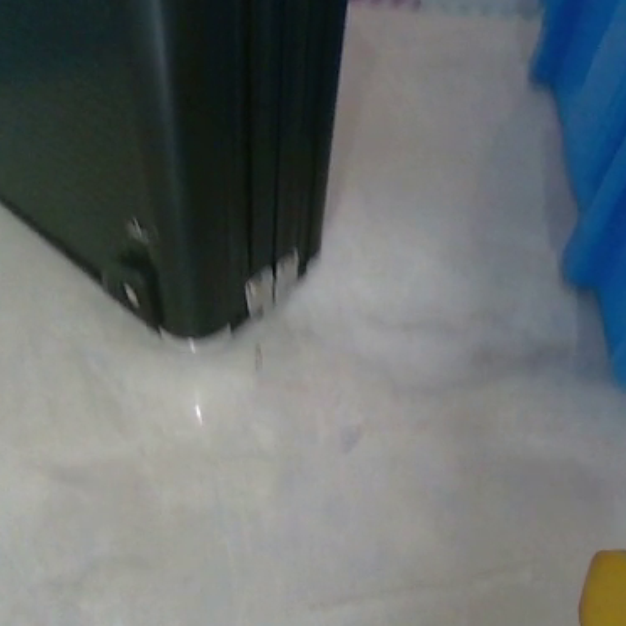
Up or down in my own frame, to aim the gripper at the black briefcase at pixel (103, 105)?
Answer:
up
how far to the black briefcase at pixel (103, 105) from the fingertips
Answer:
roughly 4.2 inches
